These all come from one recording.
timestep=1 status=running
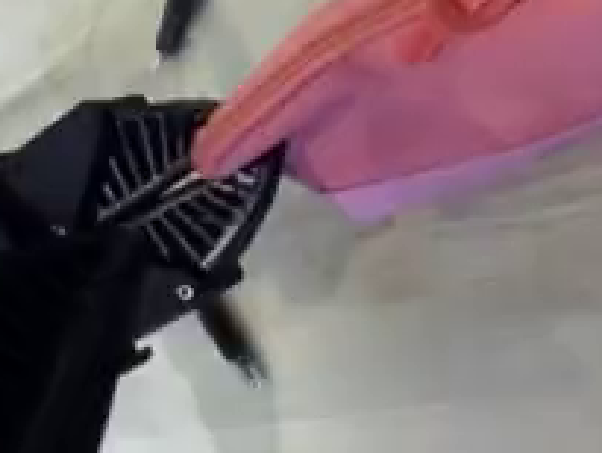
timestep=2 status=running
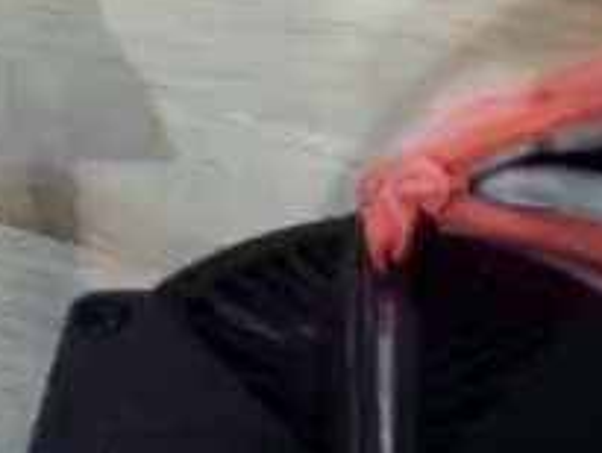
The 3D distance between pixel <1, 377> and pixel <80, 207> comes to 2.1 inches.
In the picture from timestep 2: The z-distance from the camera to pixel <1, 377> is 12.1 inches.
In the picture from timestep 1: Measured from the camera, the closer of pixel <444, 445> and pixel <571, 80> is pixel <571, 80>.
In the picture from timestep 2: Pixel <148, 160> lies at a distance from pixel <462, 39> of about 3.5 inches.
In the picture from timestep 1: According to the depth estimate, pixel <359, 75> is 13.0 inches from the camera.
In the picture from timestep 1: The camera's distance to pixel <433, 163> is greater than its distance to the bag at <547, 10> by 3.8 inches.
